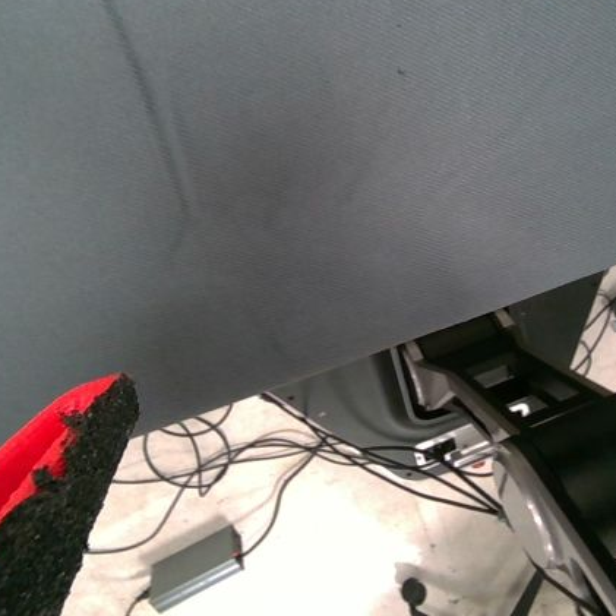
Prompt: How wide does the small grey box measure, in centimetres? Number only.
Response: 9.5

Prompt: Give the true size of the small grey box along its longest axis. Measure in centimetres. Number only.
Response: 20.8

